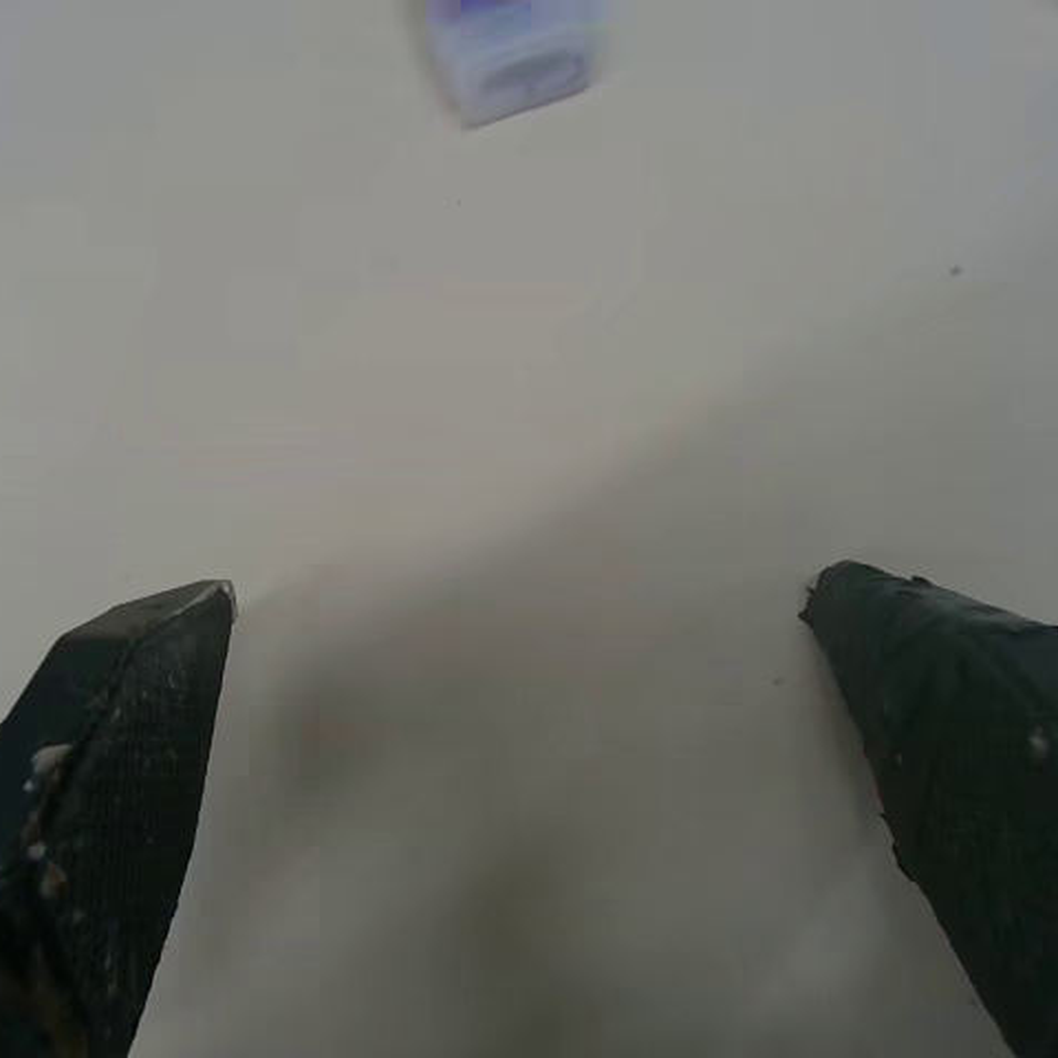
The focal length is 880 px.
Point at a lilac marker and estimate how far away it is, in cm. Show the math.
Location: (510, 51)
Edge pixels: (428, 63), (598, 63)
Apparent size = 598 - 428 = 170 px
Actual size ≈ 3.0 cm
Distance = focal length × actual size / apparent size = 880 × 3.0 / 170 = 15.5 cm
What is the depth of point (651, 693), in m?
0.10
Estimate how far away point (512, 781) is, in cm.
10.1
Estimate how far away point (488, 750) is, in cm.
10.3
